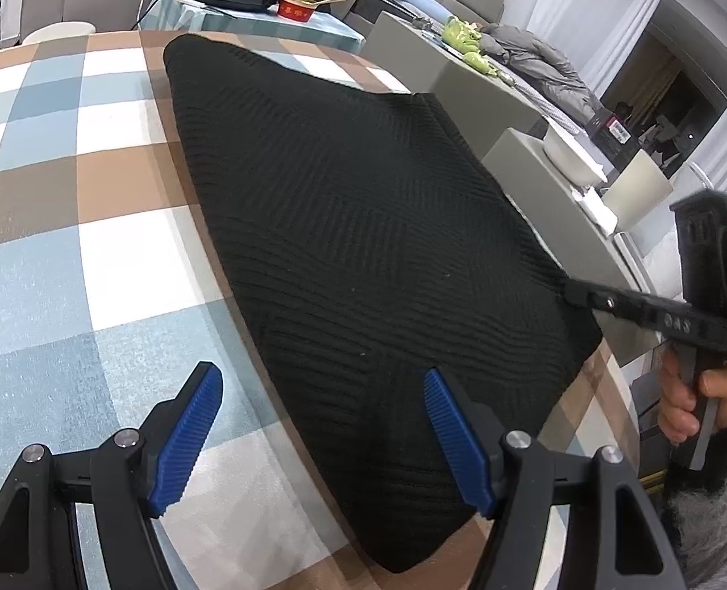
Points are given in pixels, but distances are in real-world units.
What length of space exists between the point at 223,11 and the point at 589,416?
106.6 cm

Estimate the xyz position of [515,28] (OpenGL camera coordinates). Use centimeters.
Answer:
(121.8, 193.7, -187.4)

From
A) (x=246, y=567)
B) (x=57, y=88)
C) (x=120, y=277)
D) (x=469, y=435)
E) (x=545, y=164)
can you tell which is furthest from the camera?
(x=545, y=164)

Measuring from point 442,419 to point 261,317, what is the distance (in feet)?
0.310

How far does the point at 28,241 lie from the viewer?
0.127 metres

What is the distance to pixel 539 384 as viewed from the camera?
0.734 feet

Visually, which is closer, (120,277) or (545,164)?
(120,277)

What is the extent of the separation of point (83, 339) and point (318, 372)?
114mm

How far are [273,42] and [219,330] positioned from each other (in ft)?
1.548

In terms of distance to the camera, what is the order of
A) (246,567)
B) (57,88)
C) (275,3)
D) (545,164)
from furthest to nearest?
1. (275,3)
2. (545,164)
3. (57,88)
4. (246,567)

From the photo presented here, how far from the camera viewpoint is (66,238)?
142mm

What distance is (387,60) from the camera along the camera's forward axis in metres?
0.835

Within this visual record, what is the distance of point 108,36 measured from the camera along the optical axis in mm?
257

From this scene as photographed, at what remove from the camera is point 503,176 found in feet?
1.646

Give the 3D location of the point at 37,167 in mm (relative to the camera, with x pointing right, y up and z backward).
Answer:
(-217, 85, -147)

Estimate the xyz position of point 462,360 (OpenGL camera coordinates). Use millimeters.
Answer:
(58, -38, -197)

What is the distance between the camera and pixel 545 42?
71.48 inches

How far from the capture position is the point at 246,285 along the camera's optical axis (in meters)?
0.162

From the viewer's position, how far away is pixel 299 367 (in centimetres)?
15.0

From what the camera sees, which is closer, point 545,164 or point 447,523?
point 447,523

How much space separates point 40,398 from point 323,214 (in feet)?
0.615

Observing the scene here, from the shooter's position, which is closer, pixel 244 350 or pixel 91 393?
pixel 91 393

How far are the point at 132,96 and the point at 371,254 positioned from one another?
25.5cm
